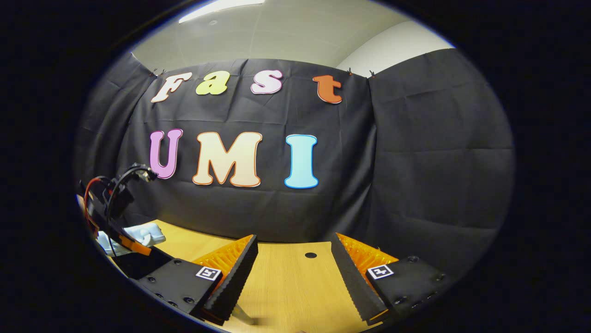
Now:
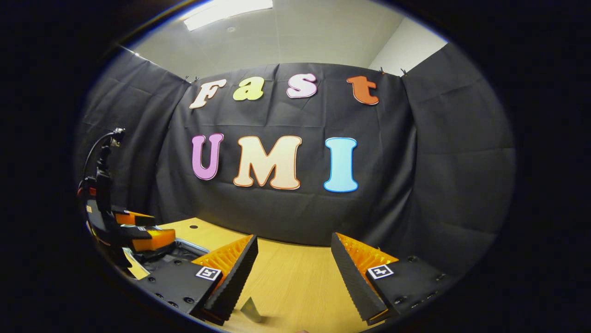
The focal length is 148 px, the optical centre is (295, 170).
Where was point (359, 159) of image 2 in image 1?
[319, 156]
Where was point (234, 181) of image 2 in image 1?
[193, 180]
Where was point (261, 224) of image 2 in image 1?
[222, 223]
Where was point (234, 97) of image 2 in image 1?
[197, 91]
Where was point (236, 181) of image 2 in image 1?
[195, 179]
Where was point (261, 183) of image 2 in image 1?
[221, 181]
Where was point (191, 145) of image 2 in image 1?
[149, 142]
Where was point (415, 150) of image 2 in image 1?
[375, 148]
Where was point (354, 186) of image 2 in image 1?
[315, 182]
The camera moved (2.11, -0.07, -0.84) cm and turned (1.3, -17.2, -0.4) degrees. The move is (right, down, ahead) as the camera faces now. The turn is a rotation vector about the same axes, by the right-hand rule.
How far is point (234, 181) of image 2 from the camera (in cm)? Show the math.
Match in image 1: (193, 180)
Lens distortion: too large to triangulate
Depth by eye ≈ 76.9 cm
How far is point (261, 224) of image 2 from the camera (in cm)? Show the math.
Match in image 1: (222, 223)
Lens distortion: too large to triangulate
Depth by eye ≈ 74.1 cm
